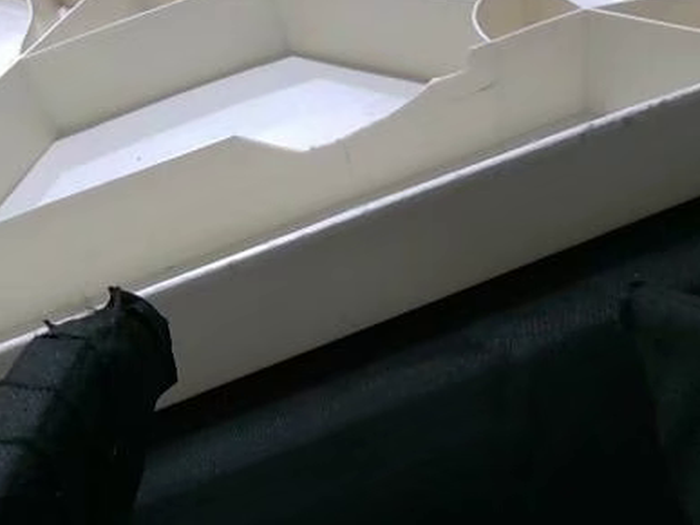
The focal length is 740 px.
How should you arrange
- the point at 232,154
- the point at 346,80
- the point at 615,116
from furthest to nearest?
the point at 346,80
the point at 232,154
the point at 615,116

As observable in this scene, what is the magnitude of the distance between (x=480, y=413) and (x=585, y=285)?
1.32 inches

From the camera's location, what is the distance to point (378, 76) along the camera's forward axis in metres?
0.24

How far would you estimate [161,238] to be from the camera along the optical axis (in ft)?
0.56

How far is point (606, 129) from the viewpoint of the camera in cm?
13.1

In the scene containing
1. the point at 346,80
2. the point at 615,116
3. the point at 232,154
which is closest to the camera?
the point at 615,116

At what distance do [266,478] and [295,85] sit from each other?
14.8 cm

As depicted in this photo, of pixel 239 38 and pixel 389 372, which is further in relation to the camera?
pixel 239 38

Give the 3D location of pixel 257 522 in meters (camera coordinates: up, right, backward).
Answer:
(-0.048, -0.017, -0.136)

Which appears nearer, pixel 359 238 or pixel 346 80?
pixel 359 238

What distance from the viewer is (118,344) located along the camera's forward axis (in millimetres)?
86

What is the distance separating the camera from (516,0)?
0.21 metres

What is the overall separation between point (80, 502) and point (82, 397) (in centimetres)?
1.0

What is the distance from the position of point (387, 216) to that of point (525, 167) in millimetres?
27

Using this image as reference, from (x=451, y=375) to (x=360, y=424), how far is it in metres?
0.02

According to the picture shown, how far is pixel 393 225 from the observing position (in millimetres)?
133

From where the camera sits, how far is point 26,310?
0.558ft

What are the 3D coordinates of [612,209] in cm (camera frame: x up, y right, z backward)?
(1.1, 5.3, -14.7)

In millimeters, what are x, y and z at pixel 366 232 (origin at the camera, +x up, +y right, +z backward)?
(5, 3, -132)

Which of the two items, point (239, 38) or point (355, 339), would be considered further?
point (239, 38)

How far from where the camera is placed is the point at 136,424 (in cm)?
8.9

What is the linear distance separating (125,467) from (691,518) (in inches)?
2.58

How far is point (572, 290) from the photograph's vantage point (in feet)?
0.48
